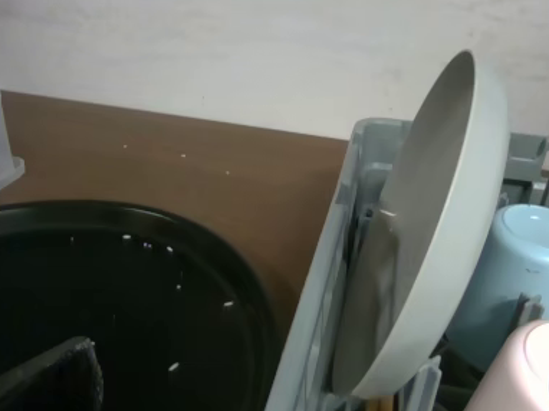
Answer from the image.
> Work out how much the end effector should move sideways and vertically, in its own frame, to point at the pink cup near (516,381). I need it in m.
Go 0.076 meters to the right and 0.070 meters down.
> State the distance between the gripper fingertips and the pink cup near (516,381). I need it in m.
Looks like 0.120 meters.
